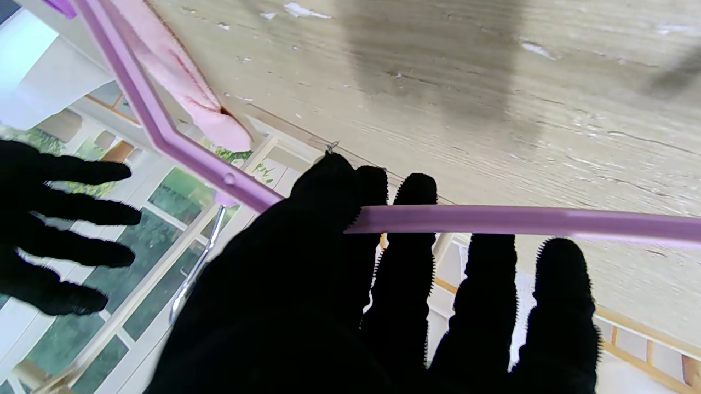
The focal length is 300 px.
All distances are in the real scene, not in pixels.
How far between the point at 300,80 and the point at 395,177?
0.416 ft

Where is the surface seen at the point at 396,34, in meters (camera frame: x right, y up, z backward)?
(0.019, 0.084, -0.152)

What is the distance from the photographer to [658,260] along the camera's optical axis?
0.678ft

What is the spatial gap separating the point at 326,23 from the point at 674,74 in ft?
0.513

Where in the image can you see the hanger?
[493,220]

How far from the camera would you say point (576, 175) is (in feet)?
0.578

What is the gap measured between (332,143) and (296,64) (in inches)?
4.03

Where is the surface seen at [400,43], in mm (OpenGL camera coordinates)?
(22, 81, -156)

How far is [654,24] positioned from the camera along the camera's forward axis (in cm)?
9.5

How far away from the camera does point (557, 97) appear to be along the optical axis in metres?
0.137

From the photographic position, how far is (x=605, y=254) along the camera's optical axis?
0.234m

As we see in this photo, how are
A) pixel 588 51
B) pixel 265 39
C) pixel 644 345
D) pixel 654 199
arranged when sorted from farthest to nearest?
1. pixel 644 345
2. pixel 265 39
3. pixel 654 199
4. pixel 588 51

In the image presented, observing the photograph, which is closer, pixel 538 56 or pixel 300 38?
pixel 538 56

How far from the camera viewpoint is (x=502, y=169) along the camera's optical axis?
207 millimetres

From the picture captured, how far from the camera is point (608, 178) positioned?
16.4 cm

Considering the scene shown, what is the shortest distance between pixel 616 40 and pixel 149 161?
87.4cm

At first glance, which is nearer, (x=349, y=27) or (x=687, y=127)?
(x=687, y=127)

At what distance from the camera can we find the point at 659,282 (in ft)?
0.751
